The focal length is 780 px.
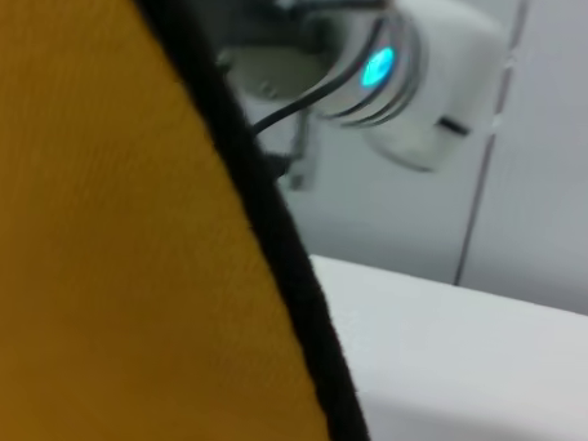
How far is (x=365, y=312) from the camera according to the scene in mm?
730

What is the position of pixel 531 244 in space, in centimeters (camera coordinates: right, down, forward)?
(24.1, 2.4, 79.3)

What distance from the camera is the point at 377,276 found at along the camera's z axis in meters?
0.80

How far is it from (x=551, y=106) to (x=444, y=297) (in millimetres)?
213

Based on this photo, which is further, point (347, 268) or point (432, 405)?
point (347, 268)

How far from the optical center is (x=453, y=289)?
80.7 centimetres

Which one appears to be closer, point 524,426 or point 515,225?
point 524,426

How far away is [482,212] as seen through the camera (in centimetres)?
78.8

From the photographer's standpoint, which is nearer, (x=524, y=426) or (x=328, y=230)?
(x=524, y=426)

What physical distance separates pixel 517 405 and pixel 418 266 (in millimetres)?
223

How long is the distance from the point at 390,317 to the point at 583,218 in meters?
0.22

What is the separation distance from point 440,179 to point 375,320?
0.531 ft

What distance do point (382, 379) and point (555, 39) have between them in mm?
335

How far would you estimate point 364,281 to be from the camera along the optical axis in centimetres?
78.7

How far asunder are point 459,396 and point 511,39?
0.32 metres

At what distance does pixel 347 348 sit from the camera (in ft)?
2.19

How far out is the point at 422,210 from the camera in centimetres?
80.1

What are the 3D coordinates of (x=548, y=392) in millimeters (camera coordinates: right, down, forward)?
(214, 145, 663)

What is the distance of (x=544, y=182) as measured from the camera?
2.492ft

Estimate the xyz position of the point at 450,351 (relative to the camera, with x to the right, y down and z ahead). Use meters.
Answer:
(0.139, 0.116, 0.694)

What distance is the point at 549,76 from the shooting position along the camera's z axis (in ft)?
2.32
